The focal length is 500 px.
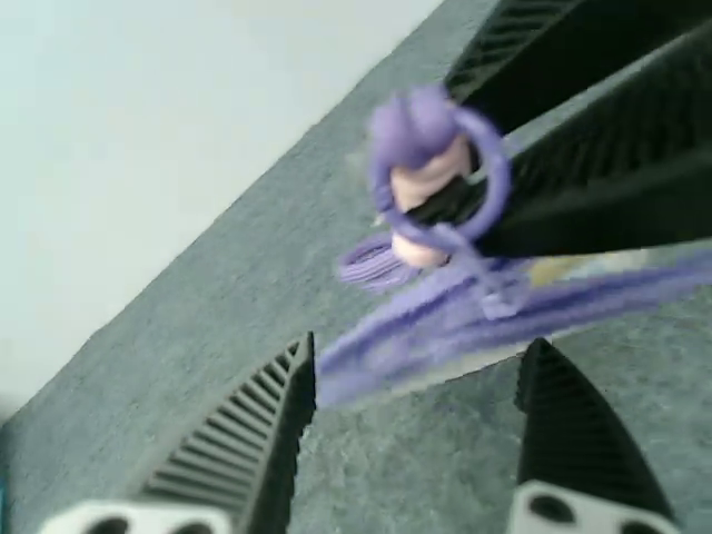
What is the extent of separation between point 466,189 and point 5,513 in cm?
51.9

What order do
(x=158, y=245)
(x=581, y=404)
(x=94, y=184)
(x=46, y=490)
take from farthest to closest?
(x=158, y=245), (x=94, y=184), (x=46, y=490), (x=581, y=404)

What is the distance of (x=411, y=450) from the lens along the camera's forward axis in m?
0.303

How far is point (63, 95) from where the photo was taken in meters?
0.430

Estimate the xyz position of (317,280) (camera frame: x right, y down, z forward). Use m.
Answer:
(-0.031, 0.012, 0.426)

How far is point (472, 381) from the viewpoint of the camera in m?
0.311

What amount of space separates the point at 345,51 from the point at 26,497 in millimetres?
532

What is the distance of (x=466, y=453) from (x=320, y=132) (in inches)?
15.24

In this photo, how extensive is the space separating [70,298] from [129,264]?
0.063 m

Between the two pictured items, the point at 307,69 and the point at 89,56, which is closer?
the point at 89,56

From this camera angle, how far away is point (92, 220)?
0.484m

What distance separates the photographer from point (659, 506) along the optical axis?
0.078 metres

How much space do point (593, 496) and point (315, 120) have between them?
53.9cm

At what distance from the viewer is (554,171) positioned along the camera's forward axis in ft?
0.275

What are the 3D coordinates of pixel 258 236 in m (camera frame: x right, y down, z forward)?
(-0.095, -0.031, 0.502)

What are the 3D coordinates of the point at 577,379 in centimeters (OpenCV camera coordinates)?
(5.0, 2.5, 11.3)

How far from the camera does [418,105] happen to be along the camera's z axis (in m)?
0.087

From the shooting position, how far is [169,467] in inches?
3.41

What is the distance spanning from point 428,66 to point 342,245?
23.8cm

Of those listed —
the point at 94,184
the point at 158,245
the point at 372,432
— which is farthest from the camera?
the point at 158,245

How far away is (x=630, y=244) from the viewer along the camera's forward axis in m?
0.077

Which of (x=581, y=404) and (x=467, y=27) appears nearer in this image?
(x=581, y=404)

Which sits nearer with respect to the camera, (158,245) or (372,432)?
(372,432)
